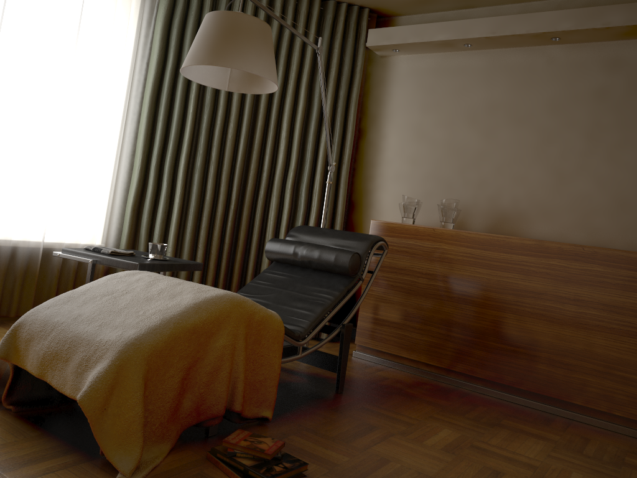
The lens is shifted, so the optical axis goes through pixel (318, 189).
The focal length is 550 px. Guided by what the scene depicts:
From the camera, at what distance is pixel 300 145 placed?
3.99 meters

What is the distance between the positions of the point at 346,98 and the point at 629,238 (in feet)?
6.75

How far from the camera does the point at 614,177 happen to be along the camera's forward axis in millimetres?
3251

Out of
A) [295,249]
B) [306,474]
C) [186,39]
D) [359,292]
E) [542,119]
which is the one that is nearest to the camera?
[306,474]

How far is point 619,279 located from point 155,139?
9.65 feet

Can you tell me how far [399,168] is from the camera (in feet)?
13.2

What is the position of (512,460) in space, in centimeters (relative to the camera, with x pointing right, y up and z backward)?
(76, -106, -216)

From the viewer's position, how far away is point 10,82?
3122 mm

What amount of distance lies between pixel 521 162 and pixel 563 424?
5.18 feet

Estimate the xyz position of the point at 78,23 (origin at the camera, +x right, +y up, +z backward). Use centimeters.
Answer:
(-149, 103, -340)

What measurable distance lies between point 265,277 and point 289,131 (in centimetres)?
133

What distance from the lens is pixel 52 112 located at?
331 cm

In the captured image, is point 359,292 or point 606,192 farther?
point 359,292

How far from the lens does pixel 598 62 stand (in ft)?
11.1

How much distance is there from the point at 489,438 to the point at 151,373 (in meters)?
1.50

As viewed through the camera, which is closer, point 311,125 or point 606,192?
point 606,192

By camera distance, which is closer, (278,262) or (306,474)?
(306,474)

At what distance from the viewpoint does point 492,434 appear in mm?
2436

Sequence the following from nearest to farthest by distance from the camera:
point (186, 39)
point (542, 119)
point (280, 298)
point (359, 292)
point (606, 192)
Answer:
point (280, 298), point (606, 192), point (542, 119), point (186, 39), point (359, 292)

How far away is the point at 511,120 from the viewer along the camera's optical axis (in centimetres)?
363

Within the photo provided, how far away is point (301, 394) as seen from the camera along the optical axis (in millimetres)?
2627

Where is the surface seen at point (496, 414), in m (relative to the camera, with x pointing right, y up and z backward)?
(0.89, -1.12, -2.74)

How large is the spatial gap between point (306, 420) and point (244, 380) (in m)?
0.41
